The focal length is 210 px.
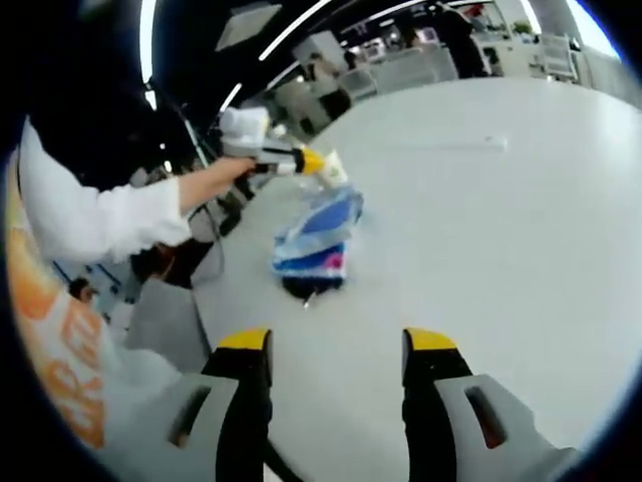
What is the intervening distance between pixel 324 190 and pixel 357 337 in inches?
12.81

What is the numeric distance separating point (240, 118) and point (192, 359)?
45.9 cm

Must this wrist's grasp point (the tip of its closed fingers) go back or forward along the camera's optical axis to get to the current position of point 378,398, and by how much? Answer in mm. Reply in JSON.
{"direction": "forward", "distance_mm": 28}

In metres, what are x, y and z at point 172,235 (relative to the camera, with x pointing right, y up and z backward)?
(-0.258, 0.000, -0.275)

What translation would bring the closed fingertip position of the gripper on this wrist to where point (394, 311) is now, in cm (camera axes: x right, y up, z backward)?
(5.7, -2.7, -8.4)

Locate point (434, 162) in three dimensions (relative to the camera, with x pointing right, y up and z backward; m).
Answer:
(0.187, 0.133, -0.336)

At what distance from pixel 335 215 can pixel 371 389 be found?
0.232m

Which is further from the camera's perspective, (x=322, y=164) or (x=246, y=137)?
(x=322, y=164)

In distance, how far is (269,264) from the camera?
39.5 centimetres

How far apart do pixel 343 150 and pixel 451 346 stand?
0.592 meters

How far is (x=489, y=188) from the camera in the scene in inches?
9.31

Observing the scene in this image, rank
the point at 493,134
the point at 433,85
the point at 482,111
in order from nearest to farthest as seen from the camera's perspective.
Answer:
the point at 493,134
the point at 482,111
the point at 433,85

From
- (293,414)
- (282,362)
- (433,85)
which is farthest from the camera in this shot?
(433,85)

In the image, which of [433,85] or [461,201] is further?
[433,85]

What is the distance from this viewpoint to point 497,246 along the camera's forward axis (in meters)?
0.186

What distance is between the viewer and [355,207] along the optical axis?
29.8cm

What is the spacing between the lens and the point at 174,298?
0.452 m

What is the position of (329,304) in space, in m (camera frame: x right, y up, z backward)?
(-0.002, -0.089, -0.264)

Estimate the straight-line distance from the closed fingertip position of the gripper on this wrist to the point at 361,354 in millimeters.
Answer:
101

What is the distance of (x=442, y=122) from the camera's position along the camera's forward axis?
41.8 cm

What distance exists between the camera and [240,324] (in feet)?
1.071

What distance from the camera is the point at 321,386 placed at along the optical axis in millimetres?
191

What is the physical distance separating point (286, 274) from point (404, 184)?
0.242 m

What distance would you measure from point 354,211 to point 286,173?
0.140 m

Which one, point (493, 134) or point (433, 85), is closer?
point (493, 134)

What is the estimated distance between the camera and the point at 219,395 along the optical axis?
0.048m

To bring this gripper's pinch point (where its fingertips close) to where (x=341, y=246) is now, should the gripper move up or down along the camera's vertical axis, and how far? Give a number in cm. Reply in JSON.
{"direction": "up", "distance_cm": 4.1}
